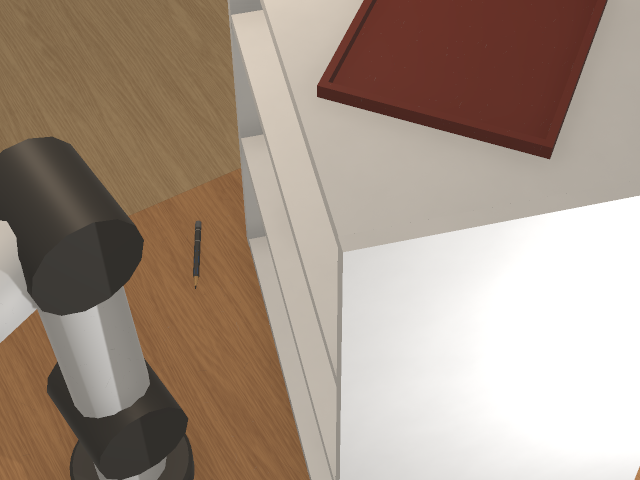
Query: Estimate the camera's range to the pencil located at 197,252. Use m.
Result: Approx. 1.61 m.
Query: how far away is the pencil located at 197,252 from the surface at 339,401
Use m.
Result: Approx. 0.61 m.
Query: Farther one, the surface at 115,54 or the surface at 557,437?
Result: The surface at 115,54.
